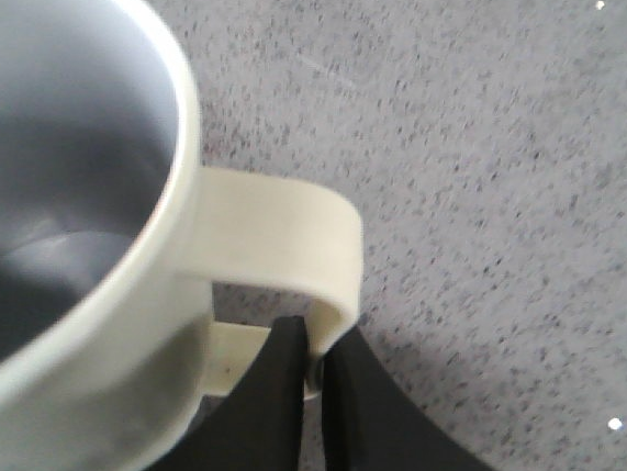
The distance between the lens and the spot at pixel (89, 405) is 85 mm.
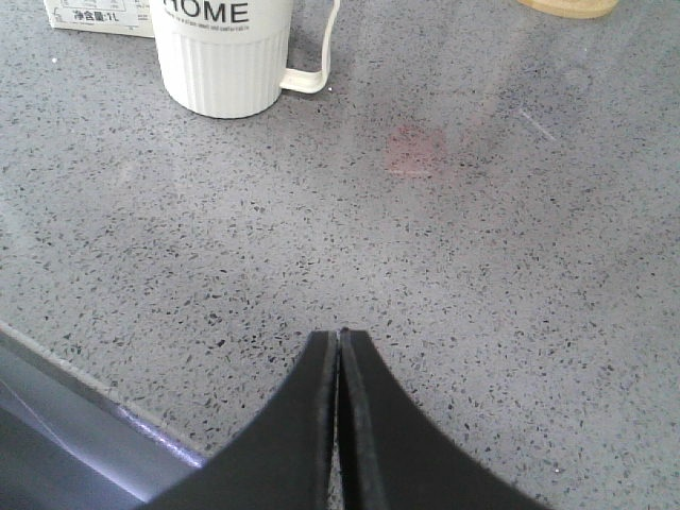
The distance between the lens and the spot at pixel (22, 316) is 231 mm.
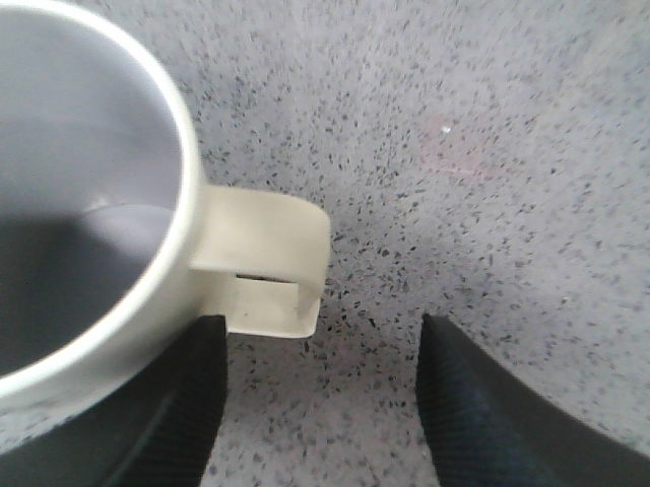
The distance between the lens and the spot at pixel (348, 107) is 219 mm.
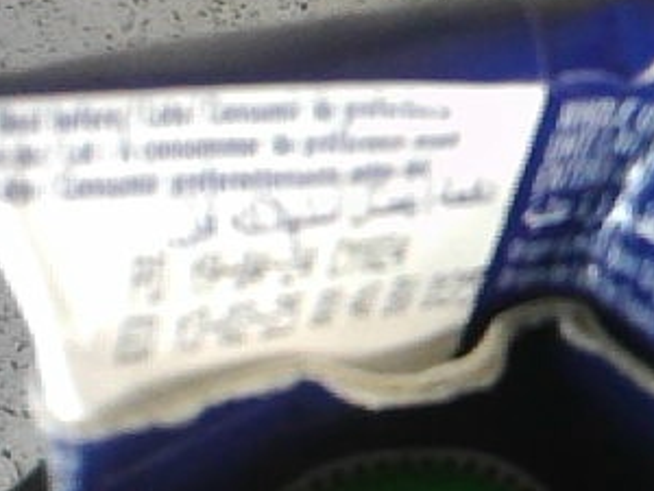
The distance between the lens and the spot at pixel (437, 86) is 65 mm.
